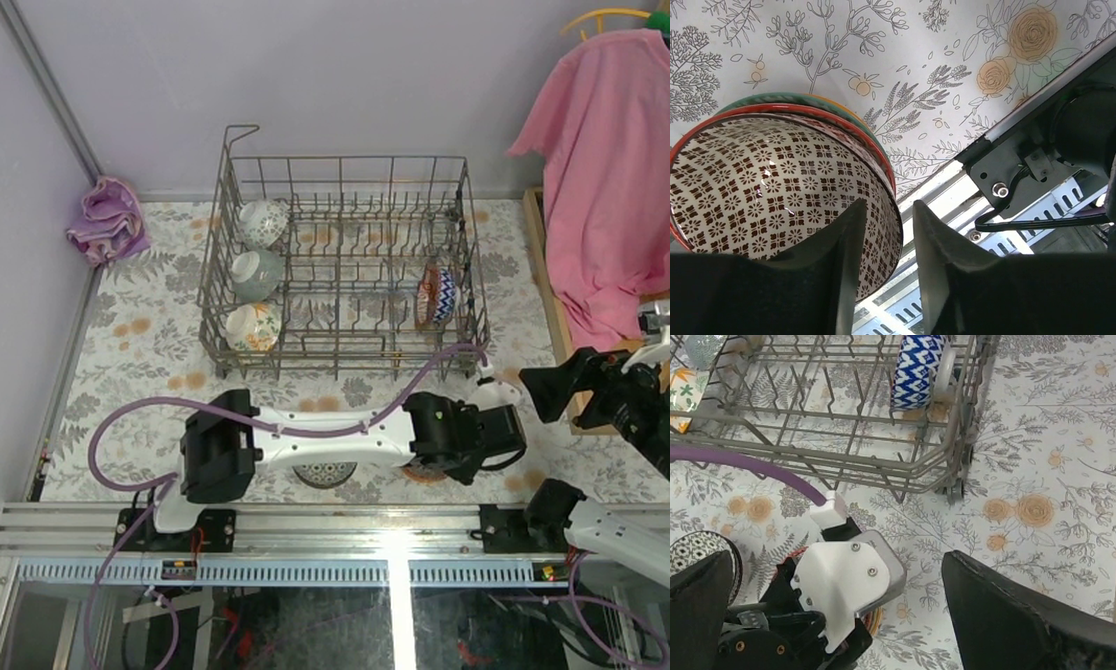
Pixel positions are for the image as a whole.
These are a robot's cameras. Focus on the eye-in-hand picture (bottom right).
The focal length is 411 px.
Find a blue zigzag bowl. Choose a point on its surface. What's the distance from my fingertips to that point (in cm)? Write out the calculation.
Where the fingertips would meet: at (836, 558), depth ≈ 14.9 cm
Blue zigzag bowl: at (918, 361), depth ≈ 42.8 cm
Forward = object depth - fingertip depth = 42.8 - 14.9 = 27.9 cm
Right of the fingertips ≈ 8.4 cm
Down from the fingertips ≈ -17.1 cm
Distance = √(forward² + right² + down²) = √(27.9² + 8.4² + (-17.1)²) = 33.8 cm
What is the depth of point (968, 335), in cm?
56.8
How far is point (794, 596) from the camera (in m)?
0.282
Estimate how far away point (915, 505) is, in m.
0.509
